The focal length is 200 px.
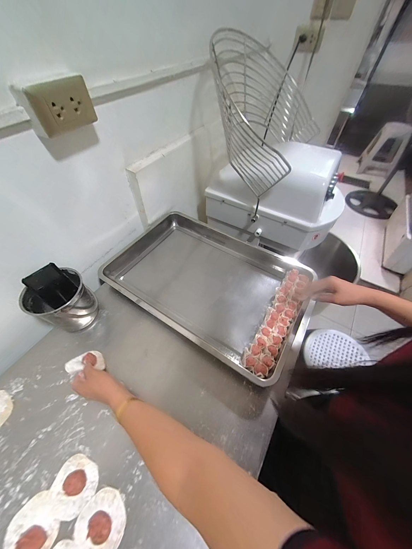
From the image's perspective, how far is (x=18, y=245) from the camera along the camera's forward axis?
460 mm

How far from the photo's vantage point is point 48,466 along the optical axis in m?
0.393

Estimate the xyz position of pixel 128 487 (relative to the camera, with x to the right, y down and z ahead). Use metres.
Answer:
(-0.146, 0.400, 0.374)

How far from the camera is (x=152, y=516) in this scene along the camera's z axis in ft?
1.154

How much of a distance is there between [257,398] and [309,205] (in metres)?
0.616

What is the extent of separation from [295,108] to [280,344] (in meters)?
0.916

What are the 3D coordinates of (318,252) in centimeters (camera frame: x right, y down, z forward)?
(58.7, -11.7, 104.0)

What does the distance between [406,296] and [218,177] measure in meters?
1.559

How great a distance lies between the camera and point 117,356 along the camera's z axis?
51.7 cm

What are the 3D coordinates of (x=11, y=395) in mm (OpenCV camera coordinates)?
(-448, 279, 460)

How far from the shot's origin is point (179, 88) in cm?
60.4

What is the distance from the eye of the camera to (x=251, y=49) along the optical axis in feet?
2.273

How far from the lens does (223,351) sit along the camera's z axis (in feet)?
1.712

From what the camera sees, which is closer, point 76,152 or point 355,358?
point 76,152

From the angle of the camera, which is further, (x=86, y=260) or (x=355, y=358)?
(x=355, y=358)

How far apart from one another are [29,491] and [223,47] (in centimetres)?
123.5

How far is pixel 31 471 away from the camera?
1.272 feet

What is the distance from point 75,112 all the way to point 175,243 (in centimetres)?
46.0

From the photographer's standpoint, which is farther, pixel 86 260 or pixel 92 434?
pixel 86 260

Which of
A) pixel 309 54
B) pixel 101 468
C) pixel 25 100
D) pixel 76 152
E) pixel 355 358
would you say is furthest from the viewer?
pixel 309 54

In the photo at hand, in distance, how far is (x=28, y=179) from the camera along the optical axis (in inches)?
16.82

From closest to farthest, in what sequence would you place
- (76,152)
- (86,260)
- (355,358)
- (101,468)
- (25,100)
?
(25,100) < (101,468) < (76,152) < (86,260) < (355,358)

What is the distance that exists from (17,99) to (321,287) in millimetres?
695
